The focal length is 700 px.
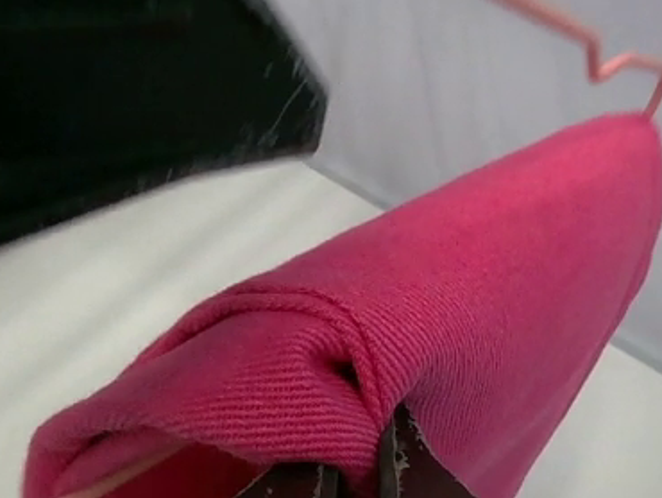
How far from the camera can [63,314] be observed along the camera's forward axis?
588 mm

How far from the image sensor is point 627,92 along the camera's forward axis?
22.53 inches

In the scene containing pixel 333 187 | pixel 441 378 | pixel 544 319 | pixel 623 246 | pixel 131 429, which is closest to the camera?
pixel 131 429

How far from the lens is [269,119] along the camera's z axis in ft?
0.39

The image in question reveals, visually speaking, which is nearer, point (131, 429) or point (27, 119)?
point (27, 119)

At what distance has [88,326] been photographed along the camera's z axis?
58.3 cm

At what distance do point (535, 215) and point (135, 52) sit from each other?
4.90 inches

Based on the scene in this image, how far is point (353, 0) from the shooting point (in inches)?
26.79

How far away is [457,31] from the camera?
635 mm

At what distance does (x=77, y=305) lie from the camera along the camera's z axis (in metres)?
0.60

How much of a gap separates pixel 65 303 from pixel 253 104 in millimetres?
529

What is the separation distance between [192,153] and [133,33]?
0.069 ft

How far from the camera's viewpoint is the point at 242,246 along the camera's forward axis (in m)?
0.68

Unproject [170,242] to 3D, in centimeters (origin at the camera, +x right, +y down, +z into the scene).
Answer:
(-14.8, -0.4, 66.8)

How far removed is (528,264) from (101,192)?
110 mm

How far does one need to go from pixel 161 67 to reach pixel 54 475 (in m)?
0.07

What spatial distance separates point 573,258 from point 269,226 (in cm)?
52.6

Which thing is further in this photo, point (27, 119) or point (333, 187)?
point (333, 187)

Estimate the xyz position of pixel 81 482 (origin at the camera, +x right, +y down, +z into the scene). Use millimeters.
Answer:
(-42, 40, 118)

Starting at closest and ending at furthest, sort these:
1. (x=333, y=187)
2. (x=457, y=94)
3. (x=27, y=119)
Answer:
(x=27, y=119)
(x=457, y=94)
(x=333, y=187)

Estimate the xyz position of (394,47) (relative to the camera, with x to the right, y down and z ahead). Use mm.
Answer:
(61, -189, 680)

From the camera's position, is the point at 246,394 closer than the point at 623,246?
Yes

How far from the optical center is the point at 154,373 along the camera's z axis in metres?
0.12
